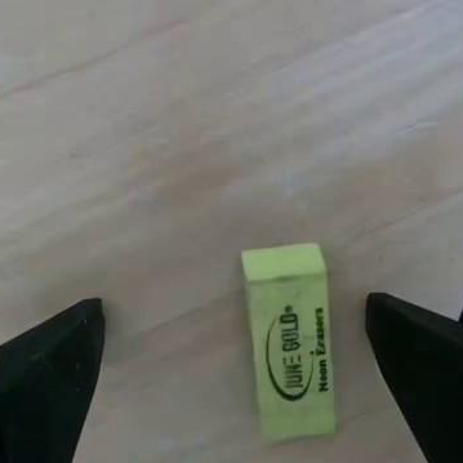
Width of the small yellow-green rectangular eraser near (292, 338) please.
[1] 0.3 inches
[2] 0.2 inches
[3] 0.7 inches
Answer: 3
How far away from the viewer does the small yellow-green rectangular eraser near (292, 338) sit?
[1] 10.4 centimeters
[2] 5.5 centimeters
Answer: 1
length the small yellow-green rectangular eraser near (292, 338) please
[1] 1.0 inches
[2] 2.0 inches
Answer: 2
